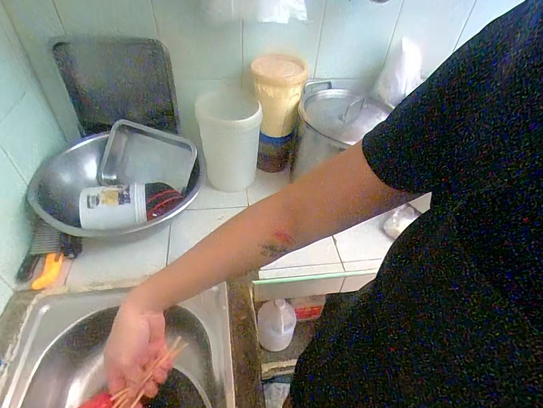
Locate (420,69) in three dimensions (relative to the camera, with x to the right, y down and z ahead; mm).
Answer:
(422, -381, 882)

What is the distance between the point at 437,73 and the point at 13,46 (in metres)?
0.875

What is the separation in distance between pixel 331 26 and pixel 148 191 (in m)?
0.592

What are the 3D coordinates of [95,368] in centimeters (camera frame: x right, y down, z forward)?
(-35.3, 33.1, 62.5)

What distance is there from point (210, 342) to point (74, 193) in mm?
490

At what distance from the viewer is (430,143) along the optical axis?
32.2 centimetres

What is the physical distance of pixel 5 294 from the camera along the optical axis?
617 mm

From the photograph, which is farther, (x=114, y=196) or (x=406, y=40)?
(x=406, y=40)

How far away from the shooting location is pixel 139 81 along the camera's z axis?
31.89 inches

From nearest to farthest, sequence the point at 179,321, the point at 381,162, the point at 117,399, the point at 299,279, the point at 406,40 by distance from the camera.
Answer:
1. the point at 381,162
2. the point at 117,399
3. the point at 179,321
4. the point at 299,279
5. the point at 406,40

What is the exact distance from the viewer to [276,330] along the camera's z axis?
3.915ft

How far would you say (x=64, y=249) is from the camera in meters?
0.673

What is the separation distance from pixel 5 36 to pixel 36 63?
7.2 centimetres

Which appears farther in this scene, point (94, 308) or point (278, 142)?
point (278, 142)

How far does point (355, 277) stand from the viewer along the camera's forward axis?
71.5cm

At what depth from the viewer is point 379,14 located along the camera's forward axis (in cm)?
79.7

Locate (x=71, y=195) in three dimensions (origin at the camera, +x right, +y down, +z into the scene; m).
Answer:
(-0.483, -0.019, 0.751)

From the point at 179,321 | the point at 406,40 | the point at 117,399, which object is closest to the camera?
the point at 117,399

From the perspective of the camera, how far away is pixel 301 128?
845 mm

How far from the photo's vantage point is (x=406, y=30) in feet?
2.692

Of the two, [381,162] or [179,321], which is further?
[179,321]

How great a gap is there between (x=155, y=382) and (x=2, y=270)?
0.428 metres

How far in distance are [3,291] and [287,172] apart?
0.742 metres
